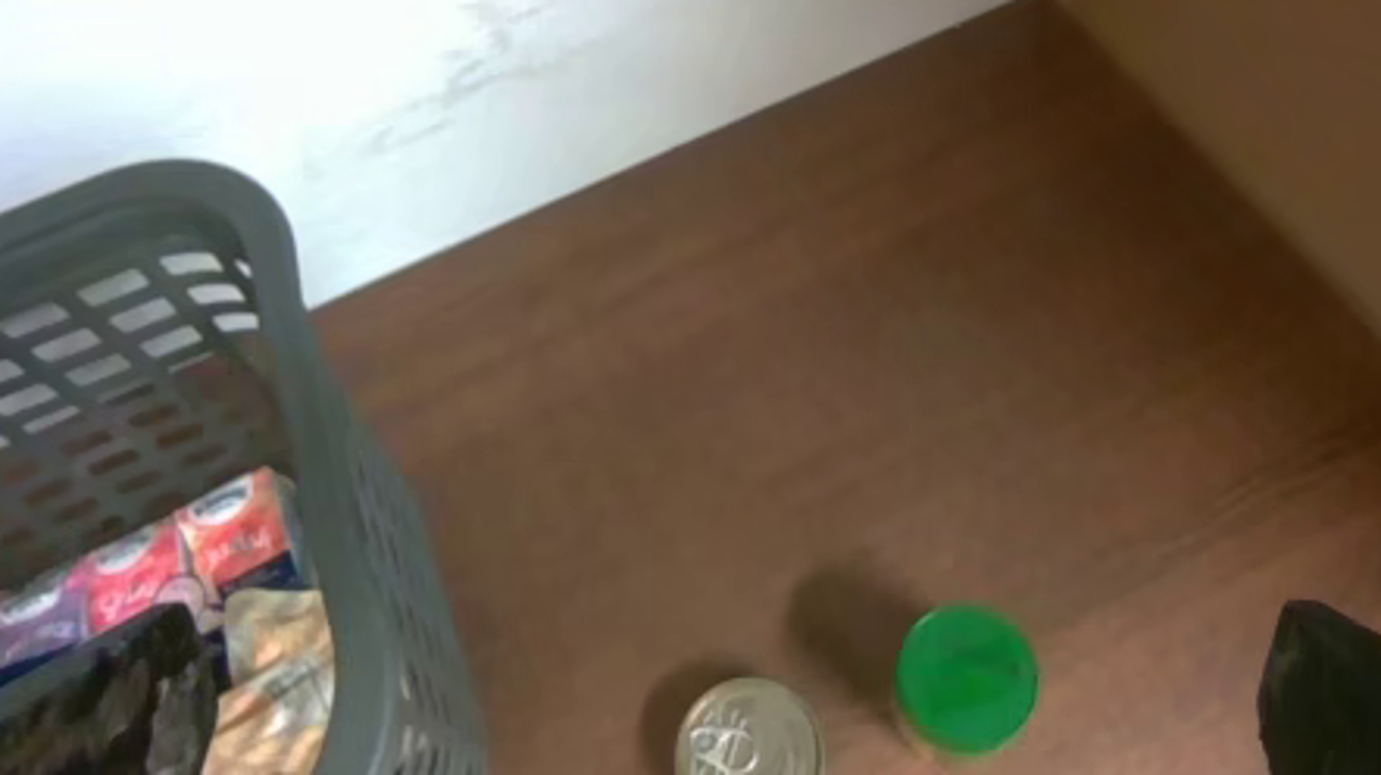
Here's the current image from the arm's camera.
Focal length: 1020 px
Query: Is there more horizontal room between the green-lidded jar and the right edge of the photo than between it and the left edge?
Result: No.
Query: Should someone behind the camera, looking the same way, grab the green-lidded jar with their left or right hand to avoid reaching across their body?
Result: Right.
Query: Is the basket at (35, 379) most distant from the left or right edge of the photo?
Result: Right.
Query: If this photo were printed and then turned round through a half circle, which side would the basket at (35, 379) be on, left or right?
Result: Right.
